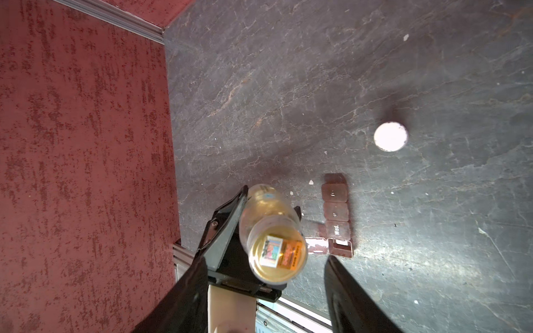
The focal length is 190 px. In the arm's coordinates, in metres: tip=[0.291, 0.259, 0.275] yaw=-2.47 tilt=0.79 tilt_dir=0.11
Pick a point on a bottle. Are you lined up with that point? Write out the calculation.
Bottle: at (273, 241)
Where the gripper would land, going straight down: (293, 244)
Gap right in the image ≈ -0.010 m
Gap up in the image ≈ 0.002 m
Image right, in the arm's axes = (cos(yaw), sin(yaw)) = (cos(-2.47), sin(-2.47)) = (-0.783, -0.622)
Image up, in the arm's axes = (-sin(yaw), cos(yaw)) = (0.622, -0.783)
Move = gap right · image right + gap up · image up = -0.010 · (-0.783, -0.622) + 0.002 · (0.622, -0.783) = (0.009, 0.005) m
Goal = tip + move = (0.291, 0.259) + (0.009, 0.005) = (0.300, 0.264) m
Distance to move = √(0.009² + 0.005²) = 0.010 m
Lined up (within 0.02 m)? 0.010 < 0.02, so yes
